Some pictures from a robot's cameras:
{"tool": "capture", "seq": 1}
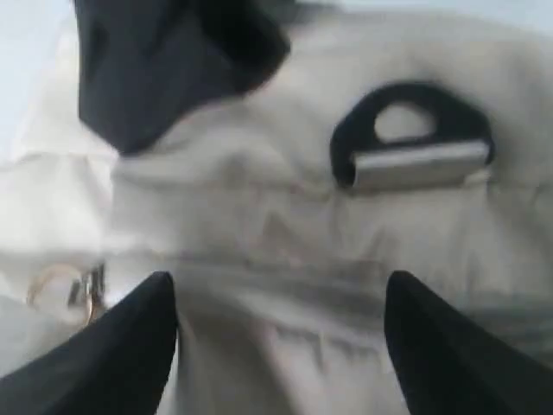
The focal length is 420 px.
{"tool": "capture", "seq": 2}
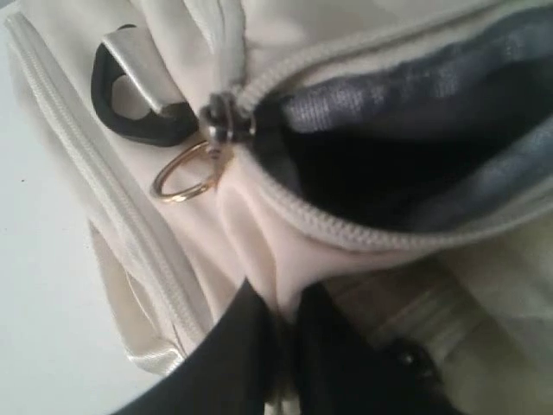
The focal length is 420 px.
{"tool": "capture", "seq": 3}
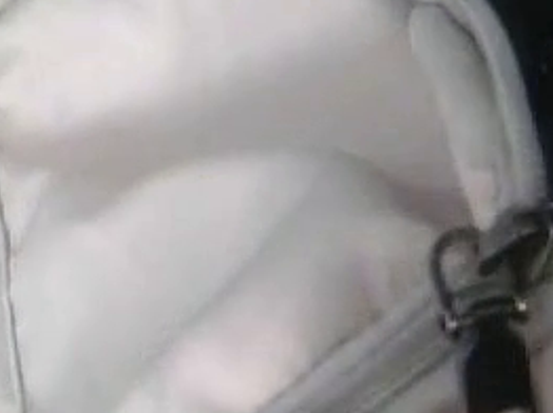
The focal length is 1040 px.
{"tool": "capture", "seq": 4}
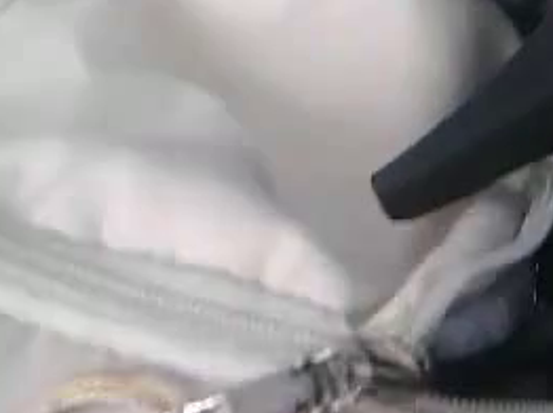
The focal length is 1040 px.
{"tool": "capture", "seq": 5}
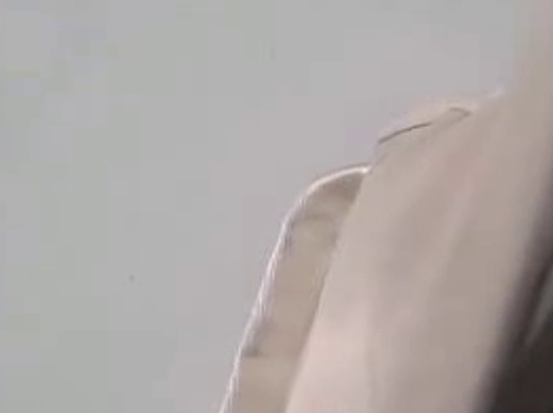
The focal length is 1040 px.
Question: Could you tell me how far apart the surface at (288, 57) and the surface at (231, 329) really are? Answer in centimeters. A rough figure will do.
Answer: 13

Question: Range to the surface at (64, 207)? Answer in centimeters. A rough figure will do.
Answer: 38

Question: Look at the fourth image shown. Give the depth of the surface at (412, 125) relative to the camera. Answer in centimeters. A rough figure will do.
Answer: 35

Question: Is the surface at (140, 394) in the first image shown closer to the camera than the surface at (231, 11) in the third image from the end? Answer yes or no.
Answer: yes

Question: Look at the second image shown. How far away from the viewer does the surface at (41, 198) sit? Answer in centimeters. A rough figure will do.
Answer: 30

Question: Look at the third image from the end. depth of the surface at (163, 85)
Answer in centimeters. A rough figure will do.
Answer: 36

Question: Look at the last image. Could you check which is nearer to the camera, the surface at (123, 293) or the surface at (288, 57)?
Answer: surface at (123, 293)

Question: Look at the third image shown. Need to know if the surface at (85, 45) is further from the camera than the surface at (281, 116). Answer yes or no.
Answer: yes

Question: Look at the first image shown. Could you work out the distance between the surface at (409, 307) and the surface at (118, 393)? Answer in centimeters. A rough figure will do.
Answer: 7

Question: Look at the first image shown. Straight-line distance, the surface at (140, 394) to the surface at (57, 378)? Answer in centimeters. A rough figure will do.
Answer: 3

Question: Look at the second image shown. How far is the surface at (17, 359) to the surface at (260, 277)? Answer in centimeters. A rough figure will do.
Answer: 22

